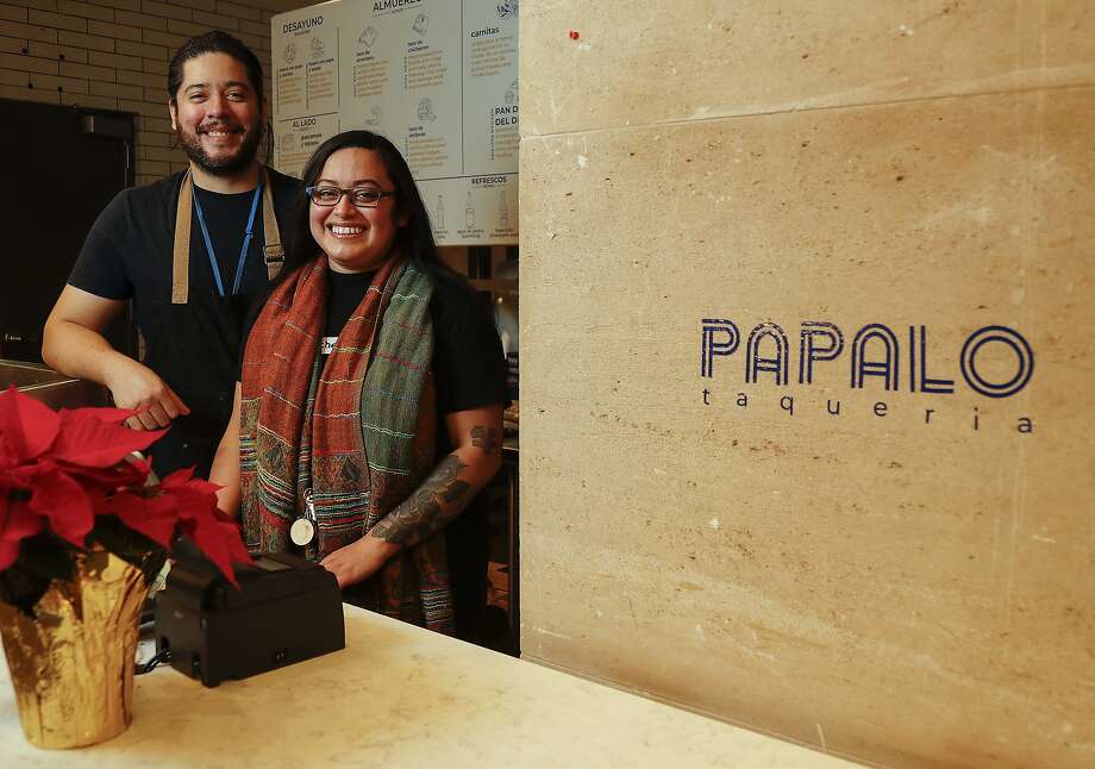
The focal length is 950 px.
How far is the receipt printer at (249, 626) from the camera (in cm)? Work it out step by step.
Edge pixels: (154, 616), (344, 616)
Physical size ≈ 22.0 cm
Size in pixels = 344 - 154 = 190 px
Distance from the camera = focal length · physical size / size in pixels = 950 · 22.0 / 190 = 110.0 cm
